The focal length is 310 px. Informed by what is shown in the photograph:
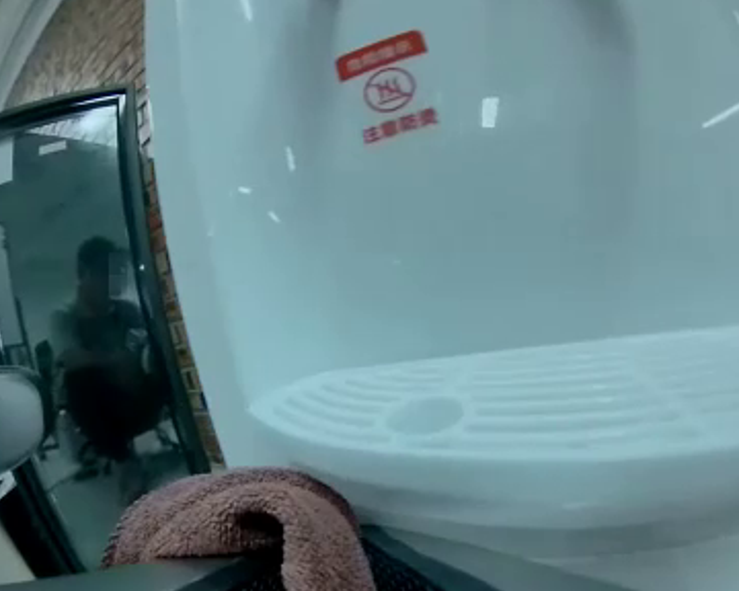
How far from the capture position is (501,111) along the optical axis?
0.327ft

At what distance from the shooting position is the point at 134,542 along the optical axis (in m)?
0.059

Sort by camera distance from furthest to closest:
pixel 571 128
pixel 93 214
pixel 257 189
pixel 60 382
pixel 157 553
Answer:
pixel 93 214
pixel 60 382
pixel 257 189
pixel 571 128
pixel 157 553

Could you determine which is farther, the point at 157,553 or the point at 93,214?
the point at 93,214

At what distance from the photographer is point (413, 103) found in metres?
0.109

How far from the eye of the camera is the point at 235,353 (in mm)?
103

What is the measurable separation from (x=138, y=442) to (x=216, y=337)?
556mm

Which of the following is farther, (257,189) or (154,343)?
(154,343)

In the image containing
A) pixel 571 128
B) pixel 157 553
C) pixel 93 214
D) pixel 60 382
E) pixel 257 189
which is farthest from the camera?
pixel 93 214

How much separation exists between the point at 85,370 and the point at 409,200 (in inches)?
24.40

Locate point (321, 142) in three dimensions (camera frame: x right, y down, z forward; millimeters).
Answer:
(-18, -60, 119)

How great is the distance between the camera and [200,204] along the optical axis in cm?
10.3

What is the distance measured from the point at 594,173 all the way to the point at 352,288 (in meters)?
0.091

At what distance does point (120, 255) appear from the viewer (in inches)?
18.55

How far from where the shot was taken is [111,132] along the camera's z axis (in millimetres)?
487

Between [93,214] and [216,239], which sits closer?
[216,239]

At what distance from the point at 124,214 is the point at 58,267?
0.157 metres

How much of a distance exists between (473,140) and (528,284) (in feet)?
0.166

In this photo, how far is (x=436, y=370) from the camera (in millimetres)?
102

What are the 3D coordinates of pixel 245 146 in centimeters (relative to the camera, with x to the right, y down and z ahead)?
(-5.0, -6.4, 12.4)

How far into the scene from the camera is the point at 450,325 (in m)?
0.106

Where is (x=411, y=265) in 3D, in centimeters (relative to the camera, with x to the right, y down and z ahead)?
(1.5, -1.0, 11.0)

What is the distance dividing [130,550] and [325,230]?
13.1 cm
